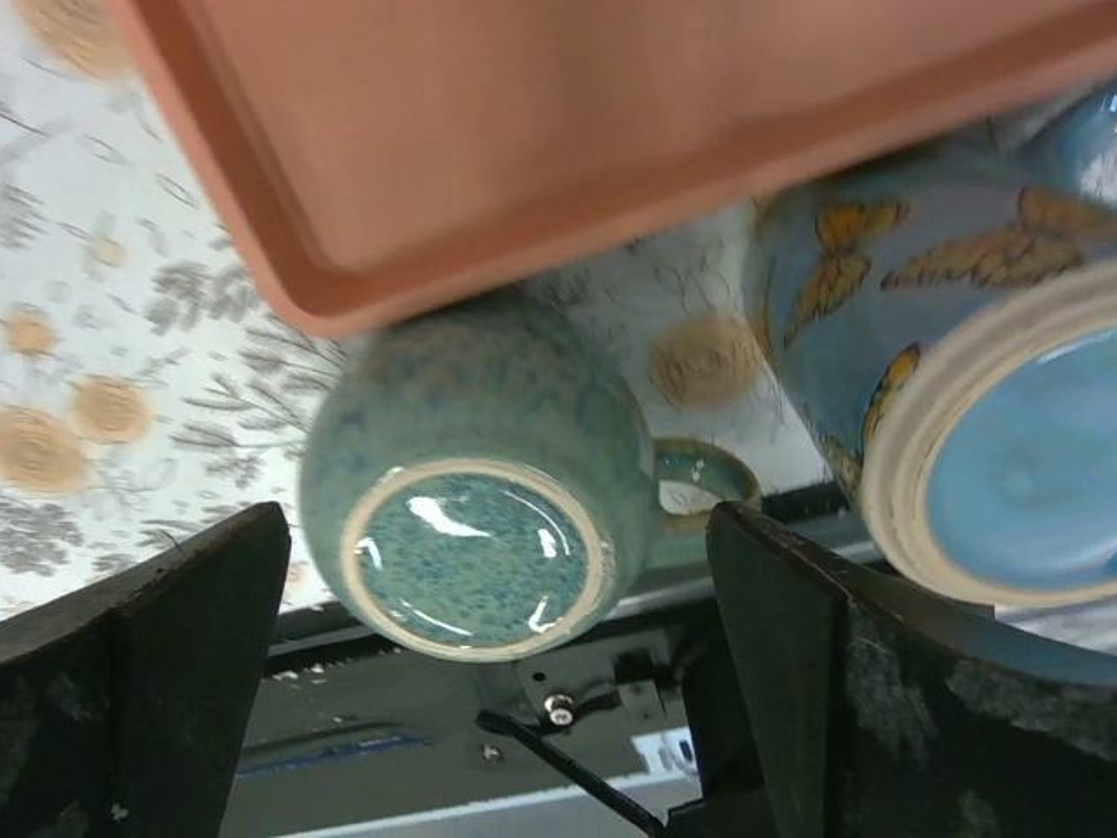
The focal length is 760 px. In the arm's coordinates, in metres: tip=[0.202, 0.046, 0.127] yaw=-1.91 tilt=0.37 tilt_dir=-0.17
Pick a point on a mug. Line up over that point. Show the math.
Mug: at (486, 463)
Where the gripper would land: (509, 417)
Gap right in the picture ~ -0.006 m
Gap up in the picture ~ -0.010 m
Picture right, in the arm's axes = (cos(yaw), sin(yaw)) = (cos(-1.91), sin(-1.91)) = (-0.333, -0.943)
Picture up, in the arm's axes = (-sin(yaw), cos(yaw)) = (0.943, -0.333)
Move = gap right * picture right + gap up * picture up = -0.006 * (-0.333, -0.943) + (-0.010) * (0.943, -0.333) = (-0.007, 0.009) m
Target = tip + move = (0.202, 0.046) + (-0.007, 0.009) = (0.195, 0.055) m
Distance to move = sqrt((-0.007)**2 + 0.009**2) = 0.011 m
Lined up to begin with (within 0.02 m)? 0.011 < 0.02, so yes
